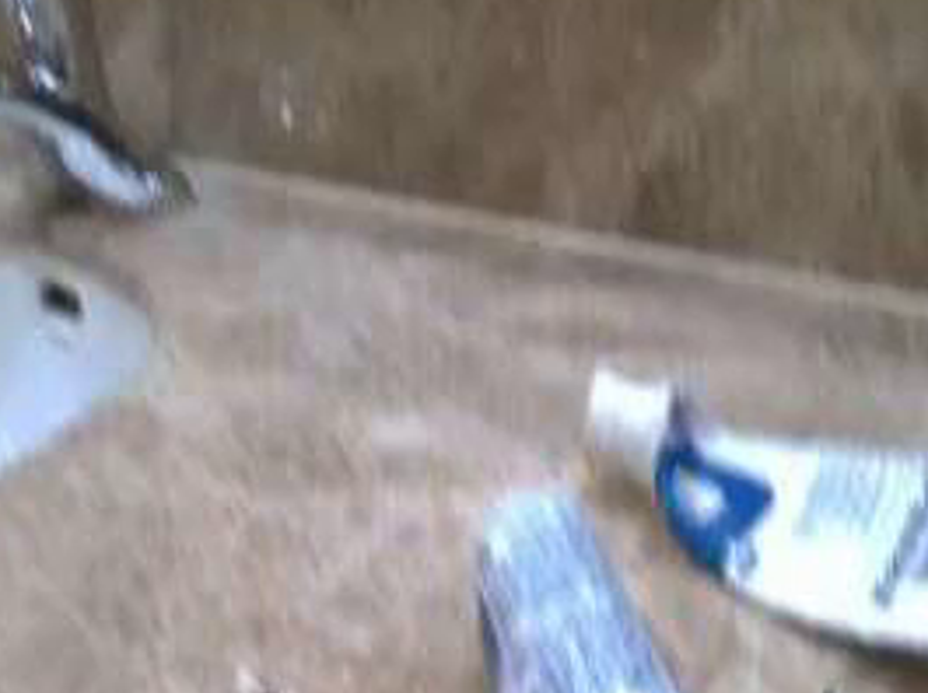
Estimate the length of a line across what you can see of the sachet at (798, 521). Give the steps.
Real span ≈ 5.3 cm
Edge pixels: (779, 614), (816, 439)
Span in pixels = √((816 - 779)² + (614 - 439)²) = 179 px
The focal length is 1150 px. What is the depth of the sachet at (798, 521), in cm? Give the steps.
Depth = focal length · real span / span in pixels = 1150 · 5.3 / 179 = 34.1 cm
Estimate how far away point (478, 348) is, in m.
0.50
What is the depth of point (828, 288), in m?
0.52
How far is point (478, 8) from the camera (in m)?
0.61
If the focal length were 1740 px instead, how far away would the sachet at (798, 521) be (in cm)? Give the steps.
Depth = focal length · real span / span in pixels = 1740 · 5.3 / 179 = 51.5 cm
